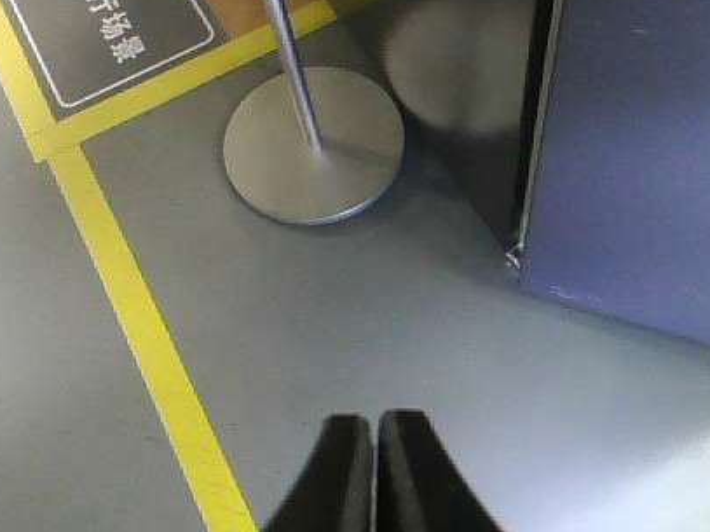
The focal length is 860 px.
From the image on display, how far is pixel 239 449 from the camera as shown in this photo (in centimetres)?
113.5

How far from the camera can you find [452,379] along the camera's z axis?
1138mm

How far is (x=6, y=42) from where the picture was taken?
147.0 centimetres

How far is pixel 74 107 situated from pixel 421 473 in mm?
1410

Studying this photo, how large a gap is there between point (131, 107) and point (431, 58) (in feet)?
1.842

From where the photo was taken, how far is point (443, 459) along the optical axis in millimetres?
104

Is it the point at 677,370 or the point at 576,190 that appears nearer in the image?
the point at 576,190

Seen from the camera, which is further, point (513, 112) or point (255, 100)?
point (255, 100)

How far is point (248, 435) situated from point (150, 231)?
1.151 feet

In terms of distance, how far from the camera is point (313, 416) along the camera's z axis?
1140mm

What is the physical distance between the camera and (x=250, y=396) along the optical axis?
3.815ft

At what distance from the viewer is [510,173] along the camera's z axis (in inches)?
39.08

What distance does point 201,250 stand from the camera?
1259mm

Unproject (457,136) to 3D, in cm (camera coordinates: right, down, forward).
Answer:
(13.4, -16.8, 111.5)

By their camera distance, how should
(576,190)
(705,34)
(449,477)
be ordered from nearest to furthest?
(449,477), (705,34), (576,190)

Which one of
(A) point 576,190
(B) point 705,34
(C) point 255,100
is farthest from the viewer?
(C) point 255,100

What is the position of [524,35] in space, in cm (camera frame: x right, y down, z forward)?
(15.3, -20.8, 76.9)

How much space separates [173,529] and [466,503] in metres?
1.086

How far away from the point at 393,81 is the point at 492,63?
0.415 meters

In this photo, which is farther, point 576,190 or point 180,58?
point 180,58

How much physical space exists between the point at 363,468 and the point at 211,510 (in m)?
1.068

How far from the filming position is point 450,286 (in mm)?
1188

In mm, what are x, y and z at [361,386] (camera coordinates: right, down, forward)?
(9, 162, 1148)
